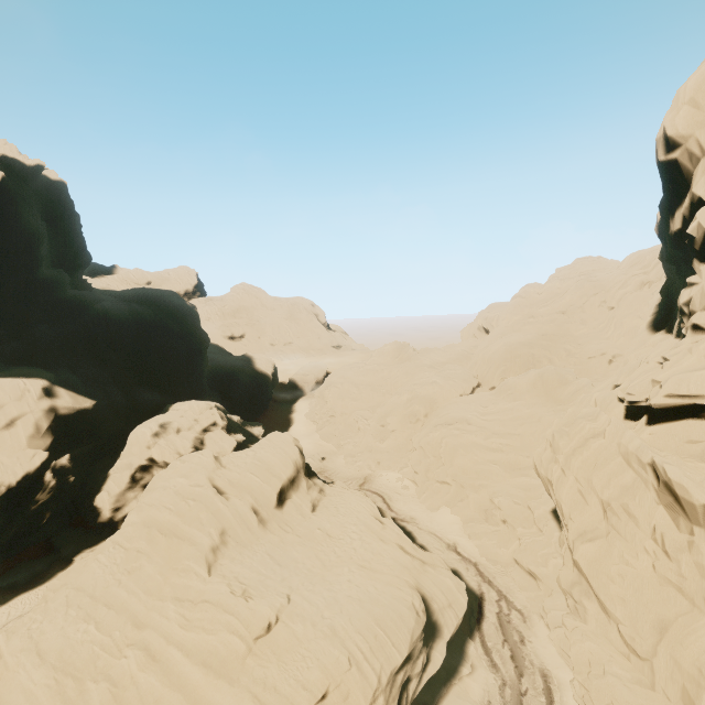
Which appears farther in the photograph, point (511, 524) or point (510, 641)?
point (511, 524)

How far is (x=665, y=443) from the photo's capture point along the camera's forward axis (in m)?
15.3

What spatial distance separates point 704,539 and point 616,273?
4414 centimetres

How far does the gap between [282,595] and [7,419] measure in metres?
33.9

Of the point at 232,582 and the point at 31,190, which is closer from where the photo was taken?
the point at 232,582

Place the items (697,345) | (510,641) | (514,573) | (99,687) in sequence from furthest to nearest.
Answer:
(514,573)
(510,641)
(99,687)
(697,345)

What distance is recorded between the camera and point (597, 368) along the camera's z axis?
140 feet

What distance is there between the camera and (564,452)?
18.6m

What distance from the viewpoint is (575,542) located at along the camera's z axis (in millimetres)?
16688

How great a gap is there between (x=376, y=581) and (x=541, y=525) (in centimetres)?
1534

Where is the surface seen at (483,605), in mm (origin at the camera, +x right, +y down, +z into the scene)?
(10010, 19386, 27031)

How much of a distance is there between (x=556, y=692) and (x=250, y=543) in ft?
68.3

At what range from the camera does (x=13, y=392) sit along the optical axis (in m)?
35.8

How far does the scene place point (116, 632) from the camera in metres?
18.7

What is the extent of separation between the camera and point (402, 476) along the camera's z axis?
46.0 metres

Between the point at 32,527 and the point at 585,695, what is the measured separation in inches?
1735

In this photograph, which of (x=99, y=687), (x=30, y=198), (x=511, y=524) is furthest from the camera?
(x=30, y=198)

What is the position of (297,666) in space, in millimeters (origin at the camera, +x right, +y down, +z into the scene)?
(-2564, 14791, 16578)

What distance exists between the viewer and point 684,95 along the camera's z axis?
14.0 m

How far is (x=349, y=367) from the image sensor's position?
66062 mm

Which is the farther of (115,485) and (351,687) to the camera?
(115,485)

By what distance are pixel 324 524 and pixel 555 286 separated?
46848 millimetres

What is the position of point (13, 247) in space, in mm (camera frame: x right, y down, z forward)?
(-39579, -12292, 41188)
